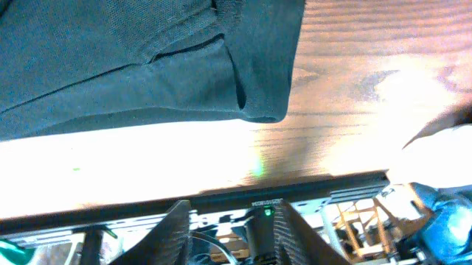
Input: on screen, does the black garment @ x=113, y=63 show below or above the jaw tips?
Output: above
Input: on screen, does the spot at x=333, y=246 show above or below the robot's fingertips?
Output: below
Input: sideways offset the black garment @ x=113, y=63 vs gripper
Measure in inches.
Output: 3.1 left
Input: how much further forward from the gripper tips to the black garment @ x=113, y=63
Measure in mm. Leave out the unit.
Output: 90
